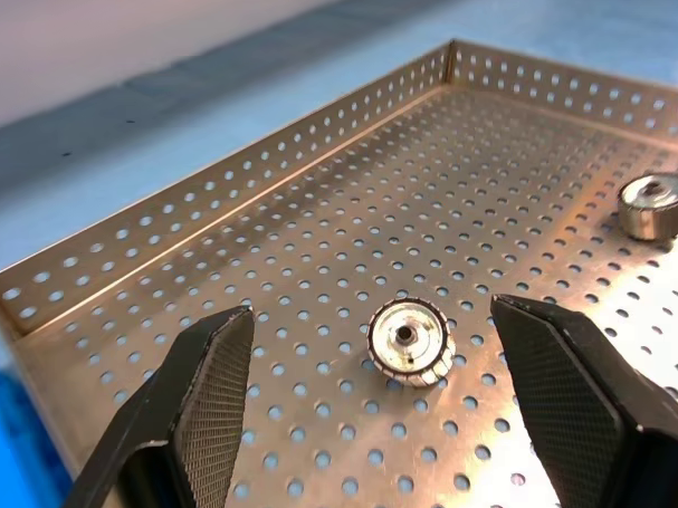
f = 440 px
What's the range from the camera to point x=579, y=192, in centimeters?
29.9 centimeters
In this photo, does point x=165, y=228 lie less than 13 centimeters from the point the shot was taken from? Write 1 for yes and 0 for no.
0
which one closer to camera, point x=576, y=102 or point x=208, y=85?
point x=576, y=102
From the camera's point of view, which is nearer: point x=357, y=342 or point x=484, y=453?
point x=484, y=453
